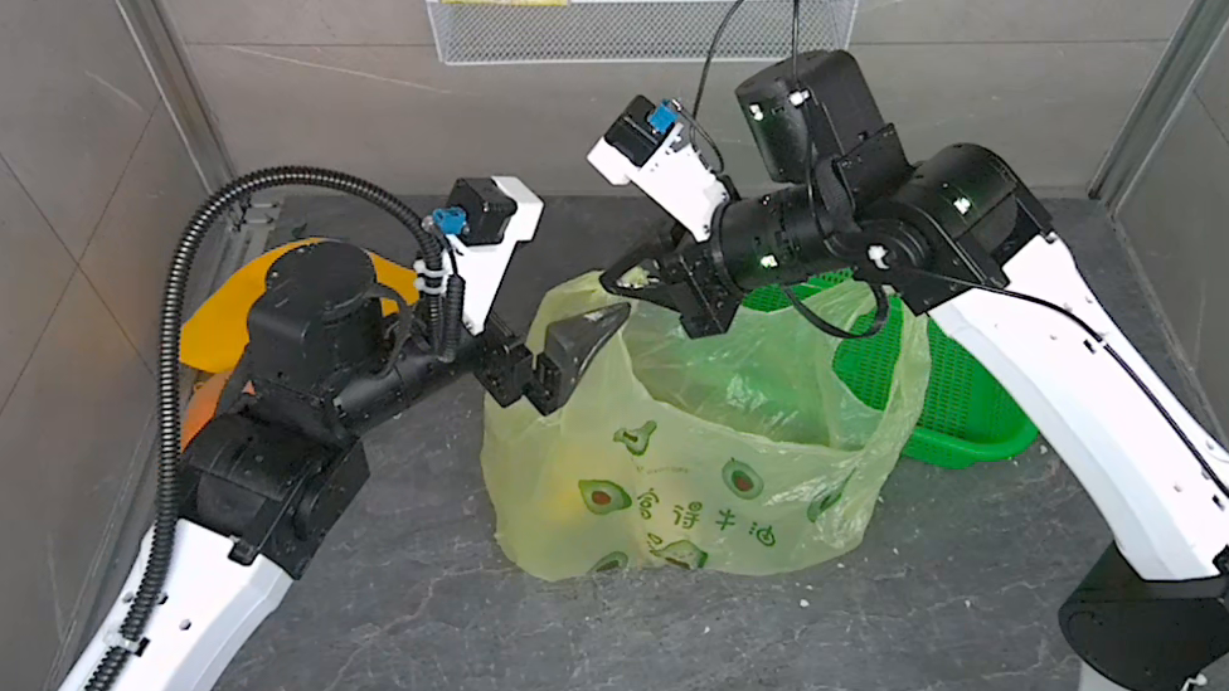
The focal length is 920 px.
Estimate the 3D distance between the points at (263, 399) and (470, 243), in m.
0.14
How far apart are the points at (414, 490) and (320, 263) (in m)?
0.53
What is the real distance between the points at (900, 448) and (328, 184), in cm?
52.2
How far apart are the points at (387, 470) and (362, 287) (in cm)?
55.4
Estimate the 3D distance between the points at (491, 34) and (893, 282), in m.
0.64
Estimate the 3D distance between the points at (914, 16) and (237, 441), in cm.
86.5
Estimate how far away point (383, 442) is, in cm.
100.3
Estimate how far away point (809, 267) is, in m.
0.55
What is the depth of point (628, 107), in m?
0.56
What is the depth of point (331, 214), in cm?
122.3
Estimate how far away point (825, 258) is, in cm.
54.4
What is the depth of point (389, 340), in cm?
55.5
